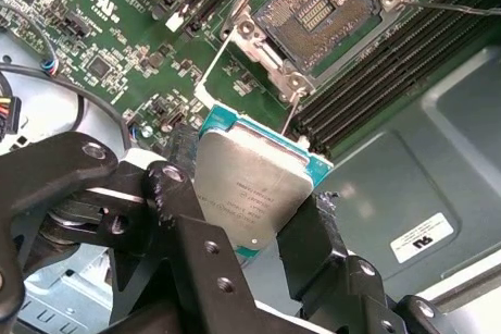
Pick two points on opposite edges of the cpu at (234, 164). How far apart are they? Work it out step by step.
Actual size ≈ 4.3 cm
Opposite edges: (199, 134), (293, 215)
Size in pixels = √((293 − 199)² + (215 − 134)²) = 124 px
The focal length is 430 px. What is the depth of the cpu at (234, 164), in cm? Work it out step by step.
Depth = focal length × actual size / size in pixels = 430 × 4.3 / 124 = 14.9 cm
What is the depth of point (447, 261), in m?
0.20
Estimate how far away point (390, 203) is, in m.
0.25
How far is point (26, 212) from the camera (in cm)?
8.3
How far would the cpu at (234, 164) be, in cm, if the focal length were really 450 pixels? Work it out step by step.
Depth = focal length × actual size / size in pixels = 450 × 4.3 / 124 = 15.6 cm
